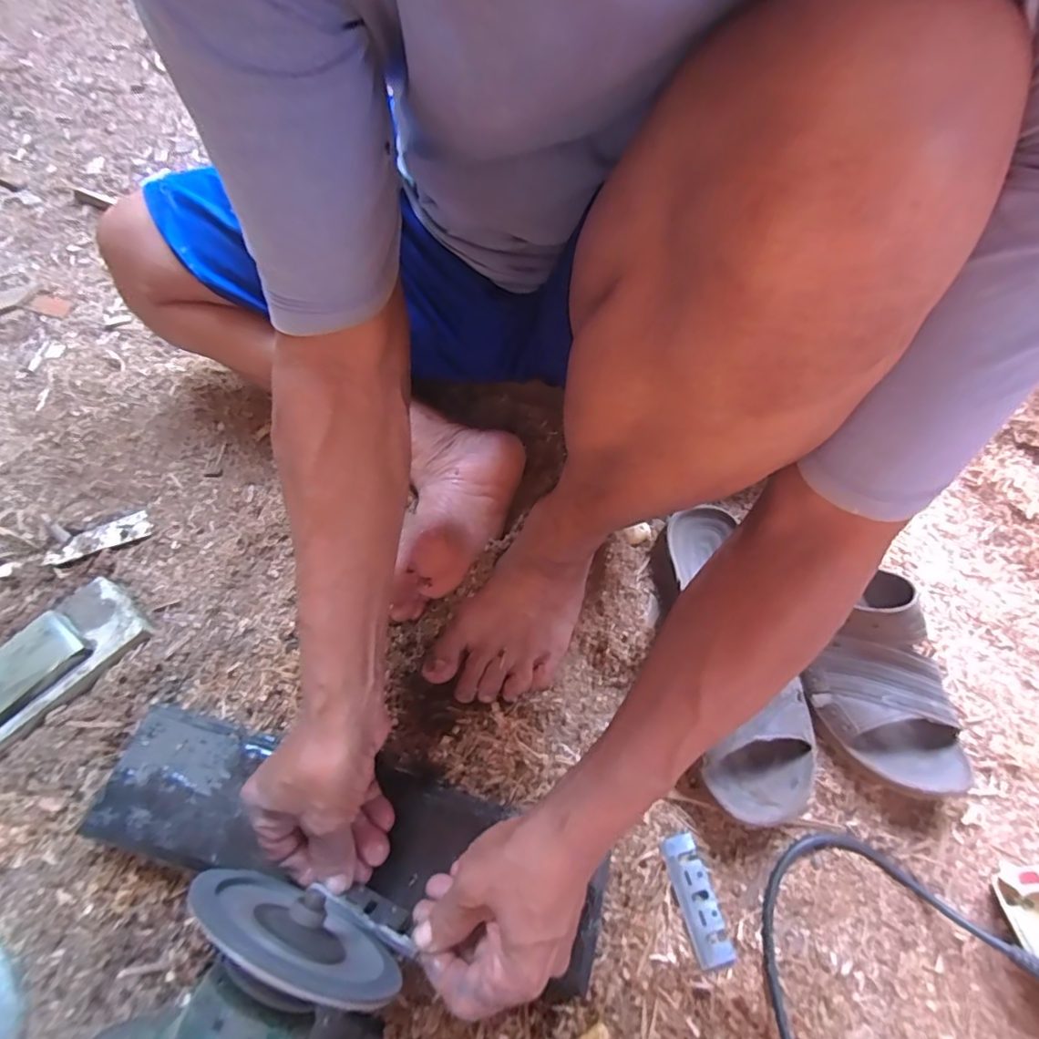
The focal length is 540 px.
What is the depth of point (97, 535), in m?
0.543
